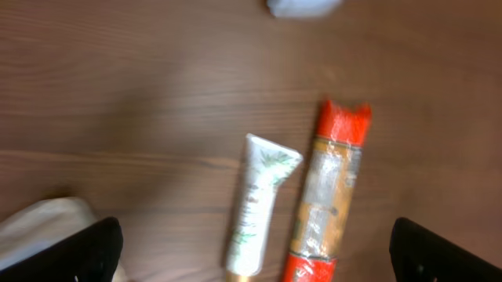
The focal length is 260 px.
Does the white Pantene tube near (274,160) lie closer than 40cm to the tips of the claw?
yep
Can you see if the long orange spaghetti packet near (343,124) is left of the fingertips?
nope
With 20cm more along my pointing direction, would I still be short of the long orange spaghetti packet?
yep
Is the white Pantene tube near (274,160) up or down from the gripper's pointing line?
down
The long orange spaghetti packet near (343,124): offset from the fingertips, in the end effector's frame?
right: 13.6cm, down: 7.2cm and forward: 28.0cm
